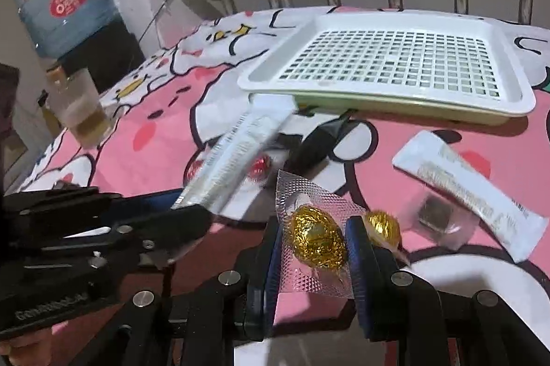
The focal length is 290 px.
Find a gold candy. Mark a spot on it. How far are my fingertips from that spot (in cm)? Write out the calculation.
Where the fingertips would meet: at (313, 229), depth ~ 12.9 cm
Gold candy: at (318, 241), depth ~ 11.0 cm
Forward = object depth - fingertip depth = 11.0 - 12.9 = -1.9 cm
Right of the fingertips ~ 0.2 cm
Down from the fingertips ~ 0.0 cm
Distance = sqrt(forward**2 + right**2 + down**2) = sqrt((-1.9)**2 + 0.2**2 + 0.0**2) = 1.9 cm
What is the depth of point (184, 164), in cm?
27.9
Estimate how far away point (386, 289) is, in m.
0.076
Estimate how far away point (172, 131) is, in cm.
32.3
